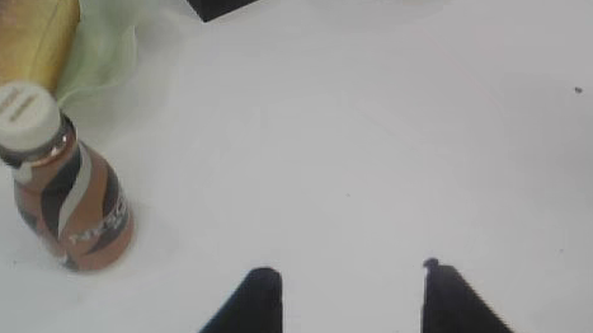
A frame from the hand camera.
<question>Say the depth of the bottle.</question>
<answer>About 35 centimeters</answer>
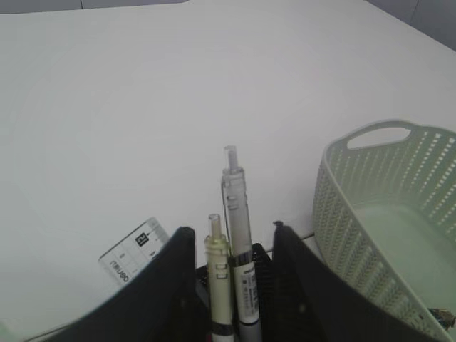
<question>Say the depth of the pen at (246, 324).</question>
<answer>About 17 centimeters</answer>
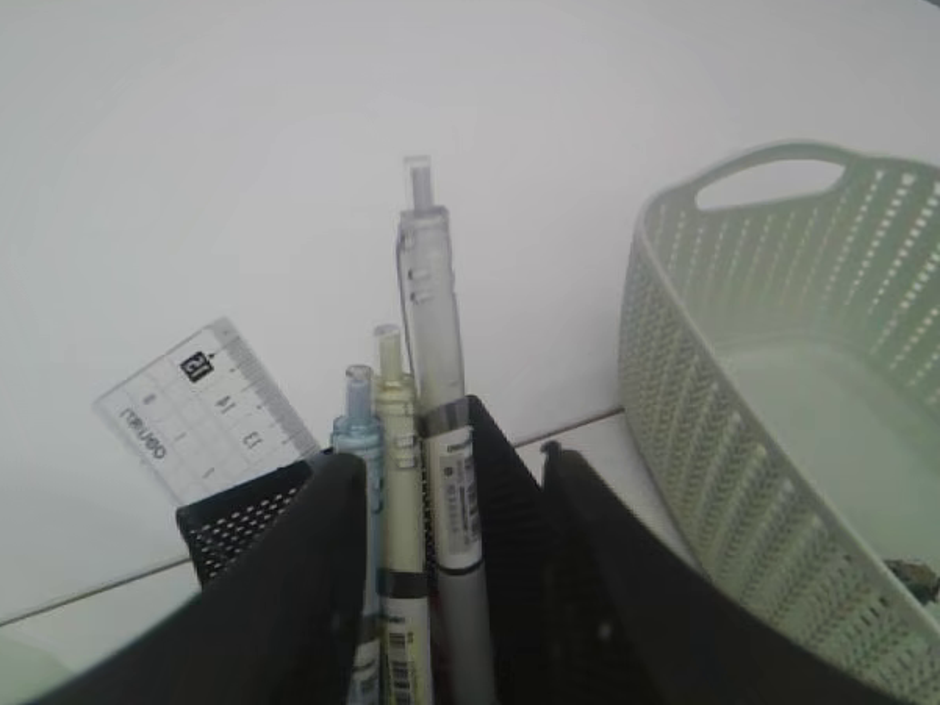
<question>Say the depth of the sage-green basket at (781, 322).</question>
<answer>About 35 centimeters</answer>
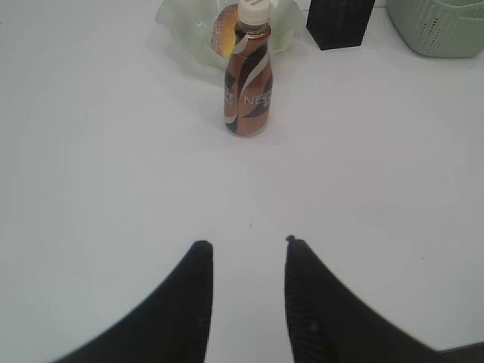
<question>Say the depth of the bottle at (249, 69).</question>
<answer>About 40 centimeters</answer>
